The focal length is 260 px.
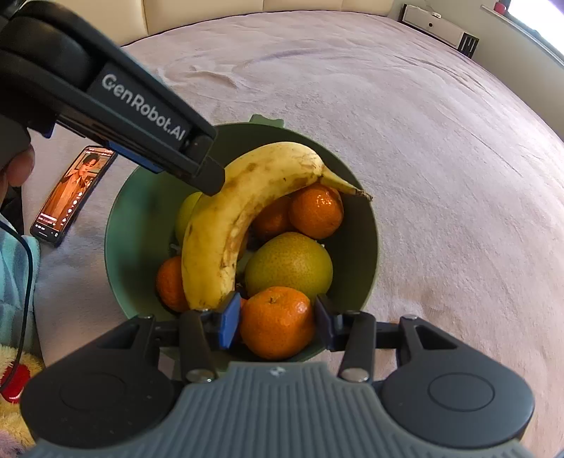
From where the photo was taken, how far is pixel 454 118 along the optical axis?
0.431 meters

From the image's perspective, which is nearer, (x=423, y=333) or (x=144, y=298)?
(x=423, y=333)

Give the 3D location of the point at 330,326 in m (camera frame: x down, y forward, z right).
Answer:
(0.035, 0.099, 0.021)

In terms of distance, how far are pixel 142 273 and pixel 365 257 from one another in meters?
0.169

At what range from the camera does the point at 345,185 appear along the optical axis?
0.618 ft

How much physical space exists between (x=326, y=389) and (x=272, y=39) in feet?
2.490

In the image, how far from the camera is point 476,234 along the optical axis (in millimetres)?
275

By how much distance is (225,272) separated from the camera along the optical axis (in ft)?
0.536

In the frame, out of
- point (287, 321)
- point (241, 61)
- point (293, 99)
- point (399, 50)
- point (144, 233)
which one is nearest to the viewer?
point (287, 321)

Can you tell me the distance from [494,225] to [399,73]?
456 millimetres

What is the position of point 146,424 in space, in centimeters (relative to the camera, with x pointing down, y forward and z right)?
(3.8, 3.8, -2.6)

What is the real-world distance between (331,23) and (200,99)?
2.478 feet

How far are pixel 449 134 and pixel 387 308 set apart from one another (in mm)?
380

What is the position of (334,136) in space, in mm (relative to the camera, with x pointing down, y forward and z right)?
(-139, 341, 78)

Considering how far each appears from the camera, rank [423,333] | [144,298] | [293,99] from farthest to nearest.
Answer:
[293,99] → [144,298] → [423,333]

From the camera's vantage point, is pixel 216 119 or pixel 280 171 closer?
pixel 280 171

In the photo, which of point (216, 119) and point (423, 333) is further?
point (216, 119)

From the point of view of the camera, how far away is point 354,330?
0.084 m

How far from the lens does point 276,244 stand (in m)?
0.191

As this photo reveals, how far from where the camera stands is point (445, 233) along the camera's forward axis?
0.272 metres

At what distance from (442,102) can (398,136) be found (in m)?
0.266

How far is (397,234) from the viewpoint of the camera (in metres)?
0.266

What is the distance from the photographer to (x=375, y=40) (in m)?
0.681
